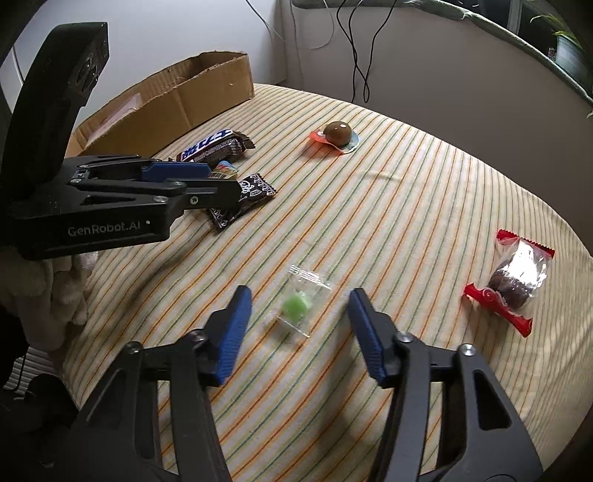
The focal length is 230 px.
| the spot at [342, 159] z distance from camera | 0.18m |
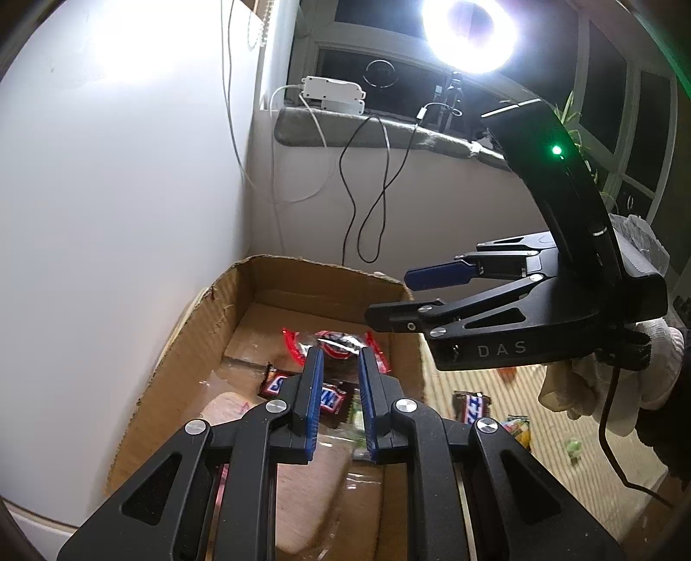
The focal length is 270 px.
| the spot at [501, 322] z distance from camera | 0.10m |
